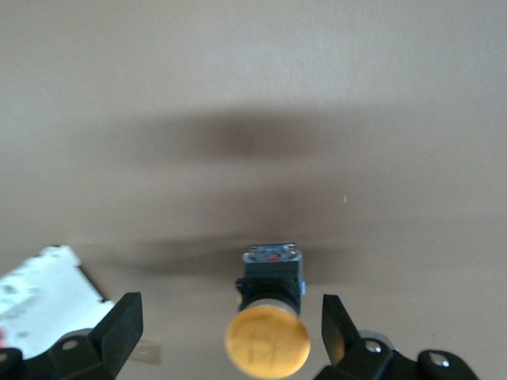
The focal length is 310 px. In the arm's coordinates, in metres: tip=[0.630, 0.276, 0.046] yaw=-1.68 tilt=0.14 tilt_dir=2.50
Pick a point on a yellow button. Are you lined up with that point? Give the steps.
Yellow button: at (266, 338)
Where the gripper would land: (235, 302)
Gap right in the picture: about 0.018 m
Gap up in the picture: about 0.003 m
Picture right, in the arm's axes = (cos(yaw), sin(yaw)) = (cos(-1.68), sin(-1.68)) = (-0.109, -0.994)
Picture up, in the arm's axes = (-sin(yaw), cos(yaw)) = (0.994, -0.109)
Move = gap right * picture right + gap up * picture up = 0.018 * (-0.109, -0.994) + 0.003 * (0.994, -0.109) = (0.001, -0.018) m
New position = tip + move = (0.630, 0.276) + (0.001, -0.018) = (0.631, 0.258) m
Length of the move = sqrt(0.001^2 + (-0.018)^2) = 0.018 m
Lined up (within 0.02 m)? 0.018 < 0.02, so yes
